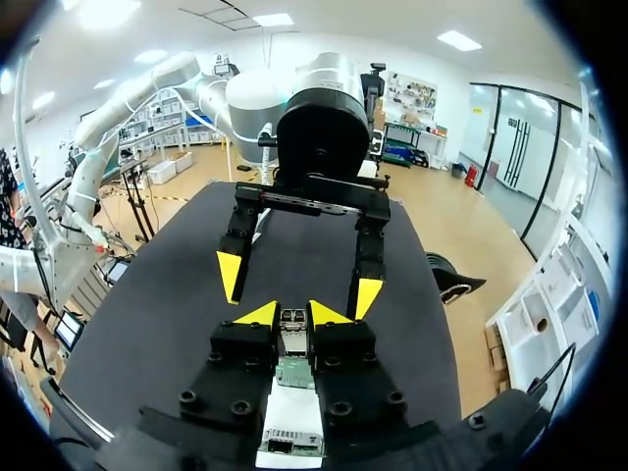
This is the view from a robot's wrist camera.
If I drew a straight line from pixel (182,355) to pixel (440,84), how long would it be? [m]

4.709 m

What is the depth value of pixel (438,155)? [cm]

338.6 cm

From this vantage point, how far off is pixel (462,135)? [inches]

119.8 in

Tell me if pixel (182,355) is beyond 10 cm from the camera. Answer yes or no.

Yes

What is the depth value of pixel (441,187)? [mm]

2647 mm

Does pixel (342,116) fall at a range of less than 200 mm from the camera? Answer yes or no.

Yes

